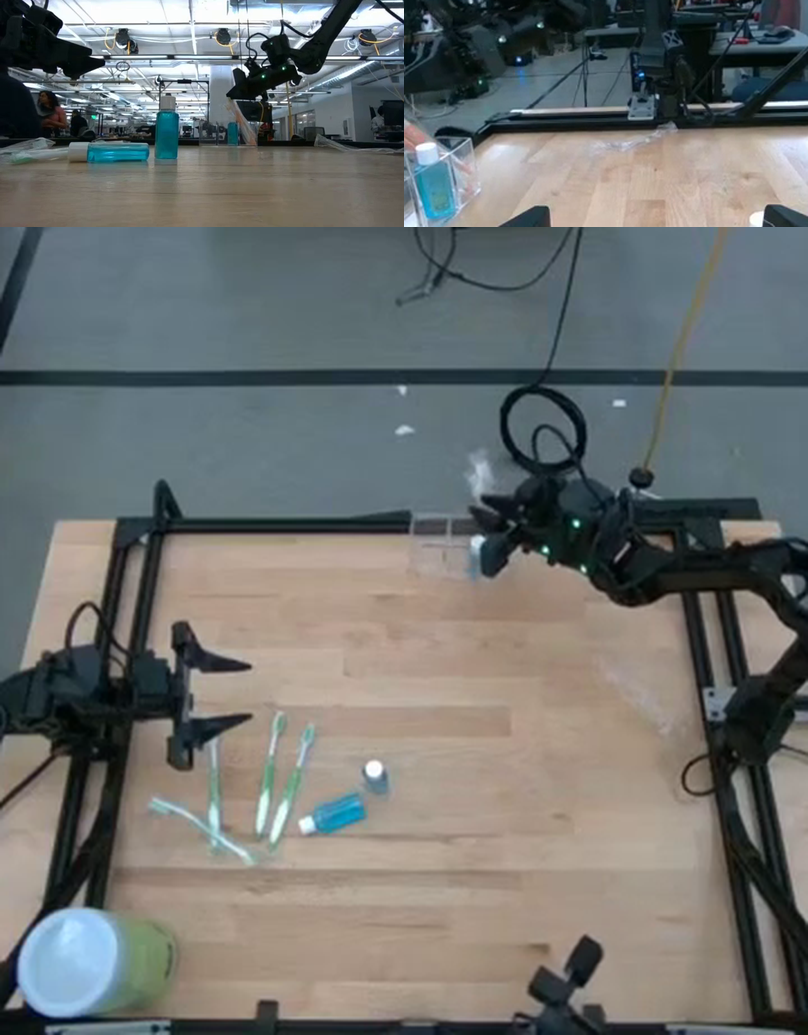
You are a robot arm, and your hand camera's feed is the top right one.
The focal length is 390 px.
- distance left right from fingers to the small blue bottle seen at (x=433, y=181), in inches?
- Probably 8.7 in left.
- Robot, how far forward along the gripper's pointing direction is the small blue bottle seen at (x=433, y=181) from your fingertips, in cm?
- Close to 30.2 cm.
